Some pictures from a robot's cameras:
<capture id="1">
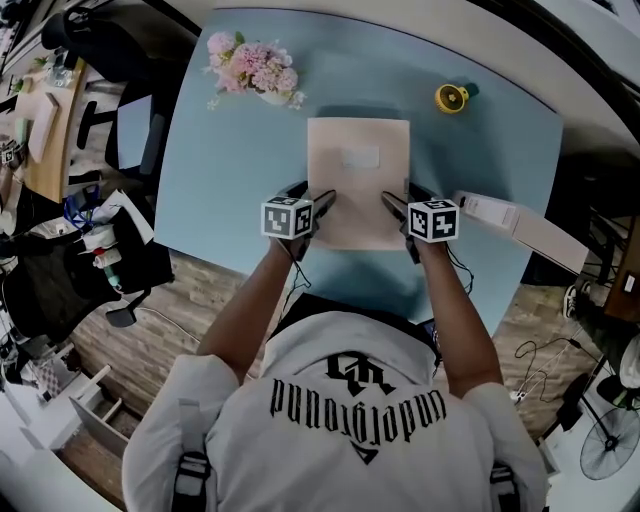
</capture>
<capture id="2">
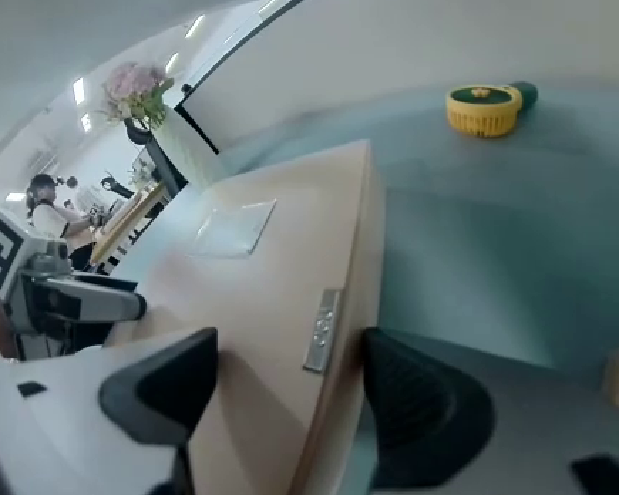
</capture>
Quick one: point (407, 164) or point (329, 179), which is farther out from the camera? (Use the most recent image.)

Point (407, 164)

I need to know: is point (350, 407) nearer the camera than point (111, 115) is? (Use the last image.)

Yes

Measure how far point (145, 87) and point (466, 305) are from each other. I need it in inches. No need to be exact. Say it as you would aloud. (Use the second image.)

Sixteen inches

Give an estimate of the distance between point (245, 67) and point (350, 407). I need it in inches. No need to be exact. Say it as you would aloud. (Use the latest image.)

Twenty-six inches

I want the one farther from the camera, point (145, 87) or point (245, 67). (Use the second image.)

Point (245, 67)

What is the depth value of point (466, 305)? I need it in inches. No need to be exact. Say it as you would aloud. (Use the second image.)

Five inches

